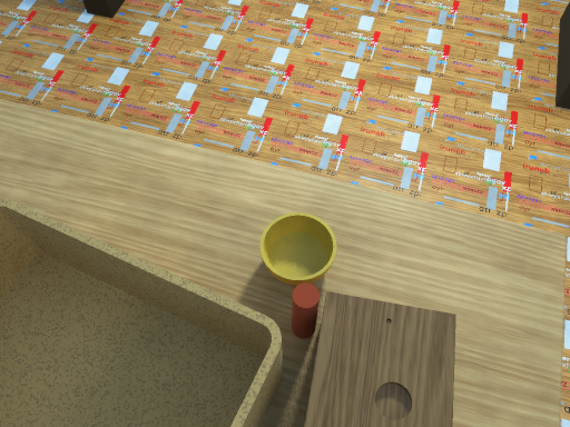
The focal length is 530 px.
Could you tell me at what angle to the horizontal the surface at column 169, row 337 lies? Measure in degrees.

0

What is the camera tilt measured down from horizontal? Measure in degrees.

59

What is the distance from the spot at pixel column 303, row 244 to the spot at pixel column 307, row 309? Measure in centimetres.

11.4

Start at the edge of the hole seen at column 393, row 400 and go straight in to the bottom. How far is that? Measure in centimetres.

0.5

